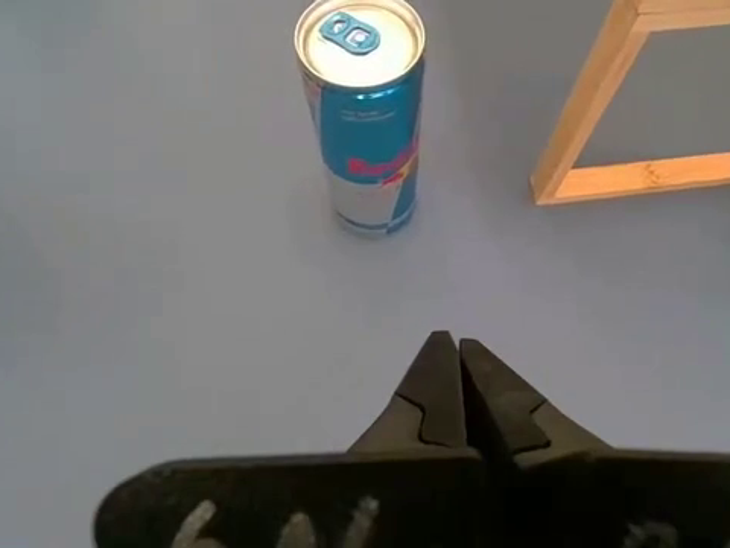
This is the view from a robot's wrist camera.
nearer of the point at (612, 436) and the point at (540, 285) = point at (612, 436)
nearer of the point at (207, 163) and the point at (596, 352) = point at (596, 352)
nearer of the point at (204, 256) and the point at (358, 172) = point at (358, 172)
the point at (49, 192) z distance from camera (centimetres) = 33.4
estimated 3D distance, the point at (358, 172) to the point at (612, 436) (centimetres) = 19.3
